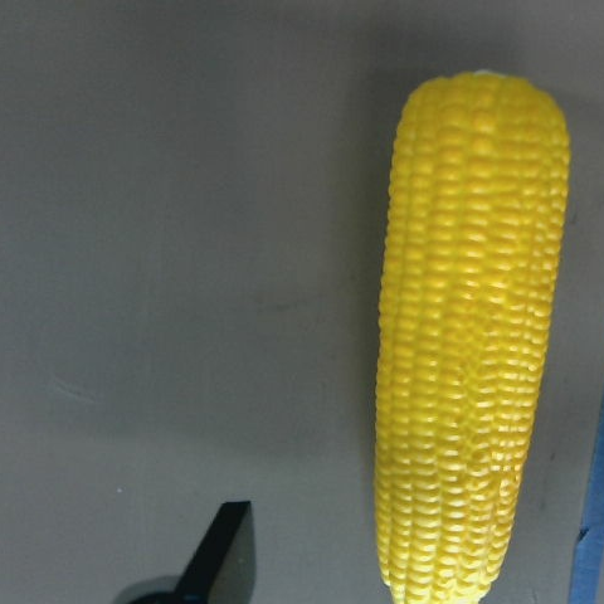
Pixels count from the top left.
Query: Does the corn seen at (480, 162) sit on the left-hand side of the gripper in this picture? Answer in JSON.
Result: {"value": false}
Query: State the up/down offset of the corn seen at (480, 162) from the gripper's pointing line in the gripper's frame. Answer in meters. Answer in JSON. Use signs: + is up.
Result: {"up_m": 0.09}
